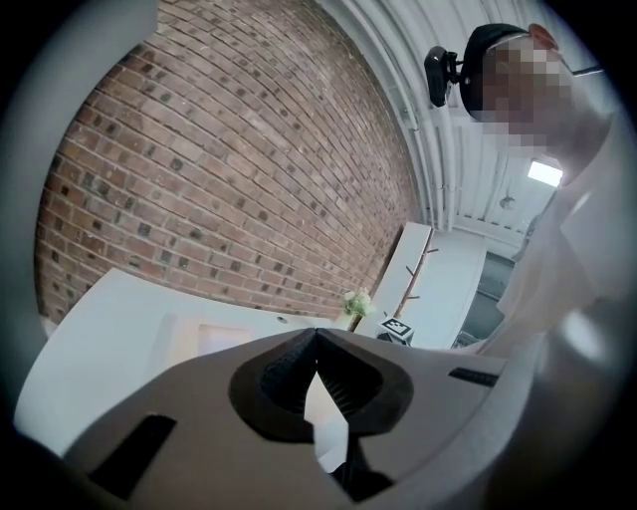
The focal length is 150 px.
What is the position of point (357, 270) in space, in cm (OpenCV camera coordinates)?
(34.3, 12.4, 120.7)

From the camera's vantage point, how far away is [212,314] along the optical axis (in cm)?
46.1

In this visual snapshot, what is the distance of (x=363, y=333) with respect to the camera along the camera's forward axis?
136.6 cm

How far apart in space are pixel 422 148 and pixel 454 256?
182.5cm

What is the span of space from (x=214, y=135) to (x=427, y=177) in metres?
2.065

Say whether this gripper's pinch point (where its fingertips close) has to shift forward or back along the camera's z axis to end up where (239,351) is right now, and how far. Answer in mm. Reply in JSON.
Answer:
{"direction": "back", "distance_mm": 40}

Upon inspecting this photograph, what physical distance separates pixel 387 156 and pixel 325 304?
50.49 inches

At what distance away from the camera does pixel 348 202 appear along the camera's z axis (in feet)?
2.941

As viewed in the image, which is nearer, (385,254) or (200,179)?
(200,179)

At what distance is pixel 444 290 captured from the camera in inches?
73.79

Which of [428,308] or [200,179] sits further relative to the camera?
[428,308]

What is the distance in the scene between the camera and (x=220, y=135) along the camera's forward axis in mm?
386

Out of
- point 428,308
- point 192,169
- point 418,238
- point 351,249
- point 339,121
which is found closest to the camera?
point 192,169

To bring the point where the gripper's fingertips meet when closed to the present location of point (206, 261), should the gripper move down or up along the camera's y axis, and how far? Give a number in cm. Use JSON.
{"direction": "up", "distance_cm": 3.0}

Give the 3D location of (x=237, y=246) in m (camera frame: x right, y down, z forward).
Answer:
(-0.314, -0.035, 0.559)

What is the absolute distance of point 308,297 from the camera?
91.9cm

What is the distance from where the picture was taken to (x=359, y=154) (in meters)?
0.833

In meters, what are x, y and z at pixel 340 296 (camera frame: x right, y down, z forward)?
(0.197, 0.326, 1.161)

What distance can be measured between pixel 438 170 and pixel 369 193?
3.552ft

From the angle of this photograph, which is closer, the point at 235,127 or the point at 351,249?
the point at 235,127

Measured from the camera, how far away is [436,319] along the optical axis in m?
1.781

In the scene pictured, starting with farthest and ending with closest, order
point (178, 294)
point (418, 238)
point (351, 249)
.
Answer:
point (418, 238) > point (351, 249) > point (178, 294)

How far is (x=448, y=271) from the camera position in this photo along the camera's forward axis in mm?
1938

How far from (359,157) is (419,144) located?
0.935 meters

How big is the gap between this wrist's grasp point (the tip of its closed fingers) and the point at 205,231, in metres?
0.557

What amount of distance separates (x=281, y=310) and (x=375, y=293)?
3.387ft

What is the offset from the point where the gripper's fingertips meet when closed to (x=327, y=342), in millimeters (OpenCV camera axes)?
(0, 4, -19)
